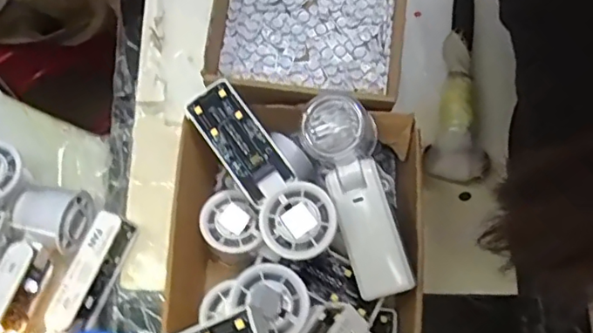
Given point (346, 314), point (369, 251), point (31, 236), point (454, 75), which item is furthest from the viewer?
point (454, 75)

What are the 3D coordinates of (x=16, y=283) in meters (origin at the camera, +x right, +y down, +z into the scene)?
(-0.231, 0.097, 0.457)

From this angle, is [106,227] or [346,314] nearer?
[346,314]

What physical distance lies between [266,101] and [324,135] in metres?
0.07

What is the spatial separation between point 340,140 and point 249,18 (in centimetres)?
19.1

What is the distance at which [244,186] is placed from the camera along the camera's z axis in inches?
17.74

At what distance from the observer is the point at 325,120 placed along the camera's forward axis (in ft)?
1.47

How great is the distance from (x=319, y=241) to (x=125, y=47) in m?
0.31

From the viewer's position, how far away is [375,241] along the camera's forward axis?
439 millimetres

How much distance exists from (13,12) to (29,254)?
1.674 ft

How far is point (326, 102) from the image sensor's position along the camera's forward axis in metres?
0.45

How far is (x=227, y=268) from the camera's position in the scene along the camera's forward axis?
1.697 feet

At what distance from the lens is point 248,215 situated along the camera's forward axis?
0.47 metres

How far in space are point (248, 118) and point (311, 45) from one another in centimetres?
14.5

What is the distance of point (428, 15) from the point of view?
0.59 m

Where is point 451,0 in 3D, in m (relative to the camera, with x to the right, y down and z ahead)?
(0.165, -0.177, 0.591)

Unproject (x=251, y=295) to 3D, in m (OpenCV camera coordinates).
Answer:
(-0.033, 0.093, 0.402)

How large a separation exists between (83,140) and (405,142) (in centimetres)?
31.8

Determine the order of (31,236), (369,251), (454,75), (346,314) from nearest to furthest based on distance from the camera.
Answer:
(346,314)
(369,251)
(31,236)
(454,75)

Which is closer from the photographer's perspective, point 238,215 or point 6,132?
point 238,215

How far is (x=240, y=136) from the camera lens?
0.46 metres

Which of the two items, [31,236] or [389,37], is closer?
[31,236]

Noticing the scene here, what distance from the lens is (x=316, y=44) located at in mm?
567
